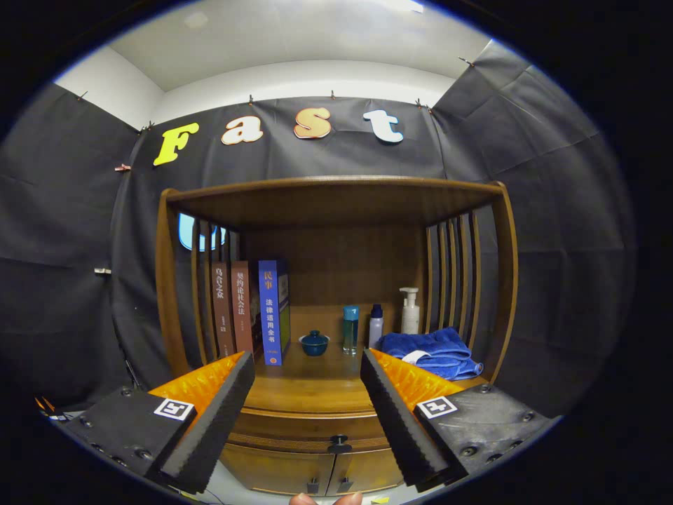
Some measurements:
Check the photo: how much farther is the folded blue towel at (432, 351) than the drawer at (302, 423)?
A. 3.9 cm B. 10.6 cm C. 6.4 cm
B. 10.6 cm
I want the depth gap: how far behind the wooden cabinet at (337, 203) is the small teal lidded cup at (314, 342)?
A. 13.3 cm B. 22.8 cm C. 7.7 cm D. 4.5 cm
A. 13.3 cm
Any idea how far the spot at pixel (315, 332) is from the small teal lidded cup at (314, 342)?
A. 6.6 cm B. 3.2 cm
B. 3.2 cm
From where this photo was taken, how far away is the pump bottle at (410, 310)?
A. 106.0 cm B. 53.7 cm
B. 53.7 cm
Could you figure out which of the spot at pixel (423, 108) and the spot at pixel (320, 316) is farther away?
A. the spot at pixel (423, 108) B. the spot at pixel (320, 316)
A. the spot at pixel (423, 108)
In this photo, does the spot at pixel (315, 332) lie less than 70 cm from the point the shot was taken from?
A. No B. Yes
B. Yes
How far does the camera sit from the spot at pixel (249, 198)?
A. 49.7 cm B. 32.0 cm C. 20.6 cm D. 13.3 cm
B. 32.0 cm
